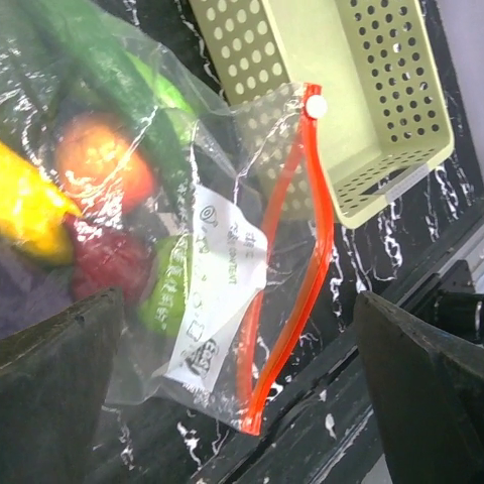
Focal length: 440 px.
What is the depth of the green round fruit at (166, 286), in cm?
24.6
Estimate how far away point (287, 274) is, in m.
0.27
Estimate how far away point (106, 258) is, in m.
0.24
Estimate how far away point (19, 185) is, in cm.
22.4
